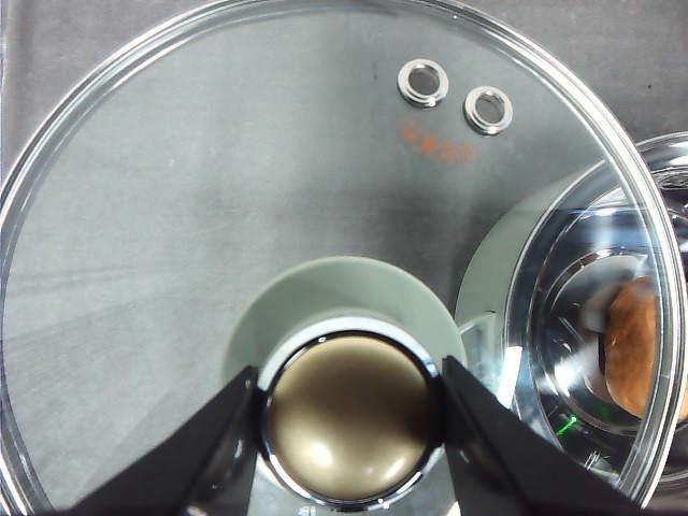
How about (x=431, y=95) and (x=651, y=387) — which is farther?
(x=431, y=95)

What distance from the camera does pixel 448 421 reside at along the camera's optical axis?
89 mm

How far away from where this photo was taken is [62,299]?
410 mm

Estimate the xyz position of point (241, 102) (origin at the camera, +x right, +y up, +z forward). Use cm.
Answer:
(-10.3, 13.6, 43.2)

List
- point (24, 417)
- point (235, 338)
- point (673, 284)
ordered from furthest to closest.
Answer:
point (24, 417), point (673, 284), point (235, 338)

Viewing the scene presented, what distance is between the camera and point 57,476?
390mm

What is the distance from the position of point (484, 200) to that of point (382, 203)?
87mm

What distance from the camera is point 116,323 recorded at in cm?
40.7

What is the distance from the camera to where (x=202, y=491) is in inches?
2.55

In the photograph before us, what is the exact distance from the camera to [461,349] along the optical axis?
124mm

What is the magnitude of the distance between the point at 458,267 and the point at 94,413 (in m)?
0.320

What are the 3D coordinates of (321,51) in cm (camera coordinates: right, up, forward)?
(-3.2, 18.4, 43.6)

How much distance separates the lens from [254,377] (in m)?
0.094

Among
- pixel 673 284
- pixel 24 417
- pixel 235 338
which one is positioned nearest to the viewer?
pixel 235 338

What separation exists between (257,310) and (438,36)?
0.391m

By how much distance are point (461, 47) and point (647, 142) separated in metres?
0.211

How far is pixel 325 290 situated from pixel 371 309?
12 mm

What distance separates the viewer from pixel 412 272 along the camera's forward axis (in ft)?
1.340

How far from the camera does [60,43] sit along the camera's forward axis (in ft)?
1.455

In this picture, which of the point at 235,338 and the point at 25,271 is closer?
the point at 235,338

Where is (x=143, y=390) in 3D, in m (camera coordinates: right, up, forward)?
(-0.174, -0.109, 0.399)

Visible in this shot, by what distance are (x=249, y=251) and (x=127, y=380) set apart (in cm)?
14.3

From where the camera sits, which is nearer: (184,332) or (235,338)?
(235,338)
